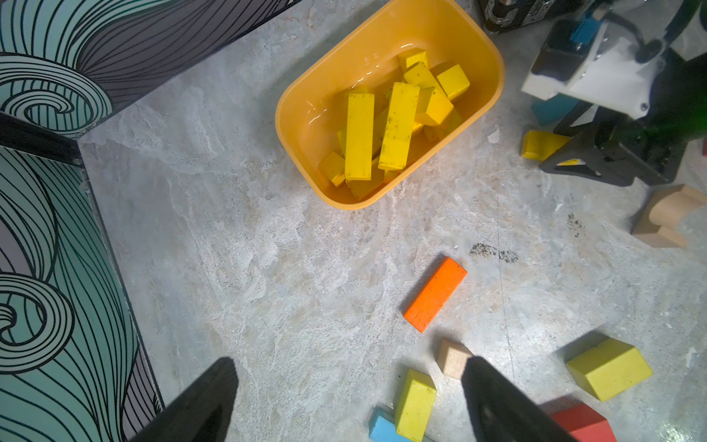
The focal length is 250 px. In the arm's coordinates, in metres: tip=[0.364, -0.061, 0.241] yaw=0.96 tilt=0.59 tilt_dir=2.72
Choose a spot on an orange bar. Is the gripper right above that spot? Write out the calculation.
Orange bar: pixel (450, 273)
Where the gripper would land: (372, 286)
Offset right in the image: about 0.094 m
Offset up in the image: about 0.017 m
Image right, in the arm's axes = (cos(yaw), sin(yaw)) = (cos(0.96), sin(0.96)) = (0.574, 0.819)
Image up, in the arm's axes = (-sin(yaw), cos(yaw)) = (-0.819, 0.574)
Move = offset right * image right + offset up * image up = 0.094 * (0.574, 0.819) + 0.017 * (-0.819, 0.574) = (0.040, 0.087) m
Goal = tip + move = (0.364, -0.061) + (0.040, 0.087) = (0.404, 0.026) m
Distance to move = sqrt(0.040^2 + 0.087^2) = 0.096 m
Lined up (within 0.02 m)? 0.096 >= 0.02, so no
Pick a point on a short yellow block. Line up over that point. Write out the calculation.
Short yellow block: pixel (609, 367)
Where the gripper would land: (372, 286)
Offset right in the image: about 0.248 m
Offset up in the image: about -0.070 m
Image right, in the arm's axes = (cos(yaw), sin(yaw)) = (cos(0.96), sin(0.96)) = (0.574, 0.819)
Image up, in the arm's axes = (-sin(yaw), cos(yaw)) = (-0.819, 0.574)
Move = offset right * image right + offset up * image up = 0.248 * (0.574, 0.819) + (-0.070) * (-0.819, 0.574) = (0.200, 0.163) m
Goal = tip + move = (0.364, -0.061) + (0.200, 0.163) = (0.564, 0.102) m
Distance to move = sqrt(0.200^2 + 0.163^2) = 0.258 m
Already lined up (within 0.02 m)? 0.258 >= 0.02, so no
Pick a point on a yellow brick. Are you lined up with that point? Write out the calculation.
Yellow brick: pixel (413, 410)
Where the gripper would land: (372, 286)
Offset right in the image: about 0.046 m
Offset up in the image: about -0.122 m
Image right, in the arm's axes = (cos(yaw), sin(yaw)) = (cos(0.96), sin(0.96)) = (0.574, 0.819)
Image up, in the arm's axes = (-sin(yaw), cos(yaw)) = (-0.819, 0.574)
Move = offset right * image right + offset up * image up = 0.046 * (0.574, 0.819) + (-0.122) * (-0.819, 0.574) = (0.126, -0.032) m
Goal = tip + move = (0.364, -0.061) + (0.126, -0.032) = (0.490, -0.093) m
Distance to move = sqrt(0.126^2 + (-0.032)^2) = 0.130 m
Lined up (within 0.02 m)? 0.130 >= 0.02, so no
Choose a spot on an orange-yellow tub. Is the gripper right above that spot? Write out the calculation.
Orange-yellow tub: pixel (433, 25)
Where the gripper would land: (372, 286)
Offset right in the image: about 0.081 m
Offset up in the image: about 0.303 m
Image right, in the arm's axes = (cos(yaw), sin(yaw)) = (cos(0.96), sin(0.96)) = (0.574, 0.819)
Image up, in the arm's axes = (-sin(yaw), cos(yaw)) = (-0.819, 0.574)
Move = offset right * image right + offset up * image up = 0.081 * (0.574, 0.819) + 0.303 * (-0.819, 0.574) = (-0.202, 0.240) m
Goal = tip + move = (0.364, -0.061) + (-0.202, 0.240) = (0.162, 0.179) m
Distance to move = sqrt((-0.202)^2 + 0.240^2) = 0.314 m
Lined up (within 0.02 m)? 0.314 >= 0.02, so no
